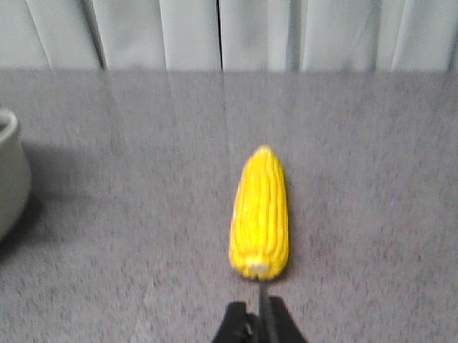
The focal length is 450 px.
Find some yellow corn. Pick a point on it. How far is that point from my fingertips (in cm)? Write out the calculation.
Where the fingertips would meet: pixel (259, 335), depth ≈ 11.7 cm
Yellow corn: pixel (258, 251), depth ≈ 37.0 cm
Ahead = object depth - fingertip depth = 37.0 - 11.7 = 25.3 cm
Right of the fingertips ≈ 0.5 cm
Down from the fingertips ≈ 0.1 cm
Distance = √(ahead² + right² + down²) = √(25.3² + 0.5² + 0.1²) = 25.3 cm
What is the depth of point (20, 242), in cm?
43.7
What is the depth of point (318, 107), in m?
0.633
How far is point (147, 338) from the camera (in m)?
0.353
